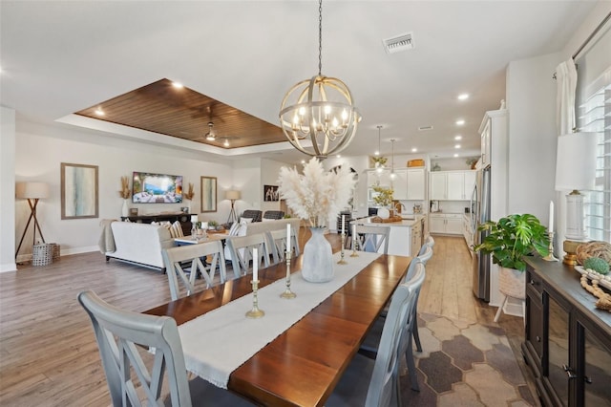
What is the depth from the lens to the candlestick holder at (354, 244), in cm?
269.5
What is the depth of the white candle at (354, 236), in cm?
285.9
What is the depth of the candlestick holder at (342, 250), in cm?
231.1
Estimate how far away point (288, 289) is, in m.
1.479
